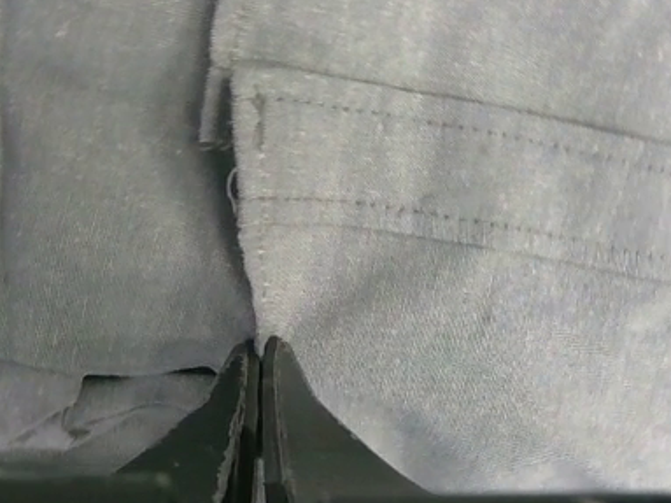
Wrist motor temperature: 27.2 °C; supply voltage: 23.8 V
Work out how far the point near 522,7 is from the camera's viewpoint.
16.1 cm
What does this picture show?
It shows a close-up of grey fabric with stitched seams, with the tips of my dark gripper at its edge.
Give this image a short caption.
Dark gripper jaws at the edge of stitched grey fabric.
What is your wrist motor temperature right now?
27.2 °C
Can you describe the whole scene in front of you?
Grey woven fabric fills almost the whole view, with a lighter piece on the right that has rows of stitching running across it and a slightly frayed edge. More grey fabric lies to the left, with some folds near the bottom left. My dark gripper jaws come up from the bottom and meet at the edge of the lighter piece.
